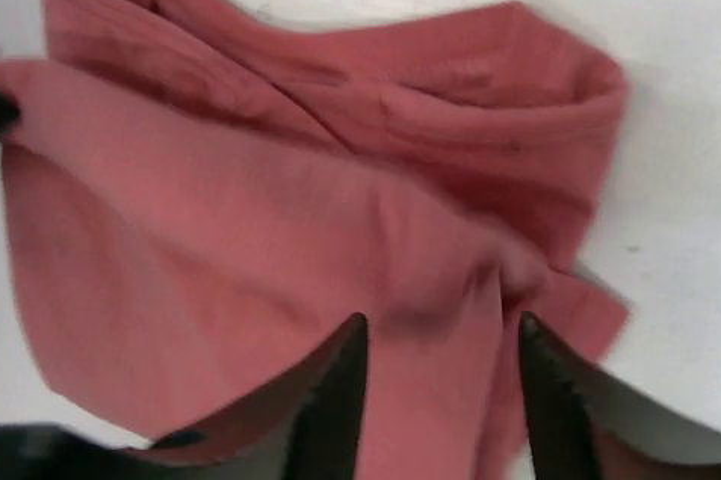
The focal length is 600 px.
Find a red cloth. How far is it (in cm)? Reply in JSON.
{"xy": [228, 181], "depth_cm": 20.9}
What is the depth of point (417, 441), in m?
0.23
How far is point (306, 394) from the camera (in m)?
0.09
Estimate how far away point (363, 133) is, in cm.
22.9
